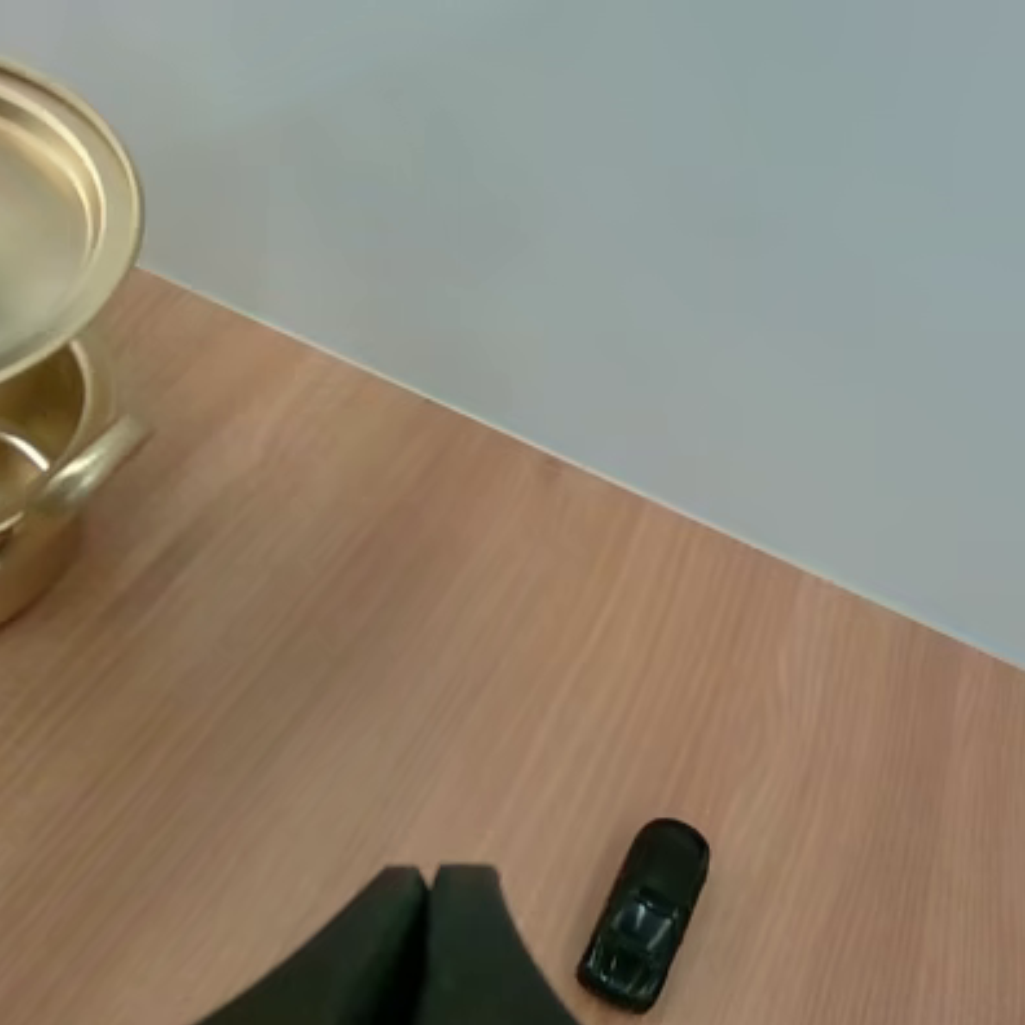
With the gripper at the image centre, which of its sides is more likely to bump the gold lid, left or right?
1. left
2. right
=> 1
Suppose a robot must pull the gold lid, not push it, so it lines up with the image centre. Which side of the gold lid should the gripper hold, left or right?
1. left
2. right
=> 2
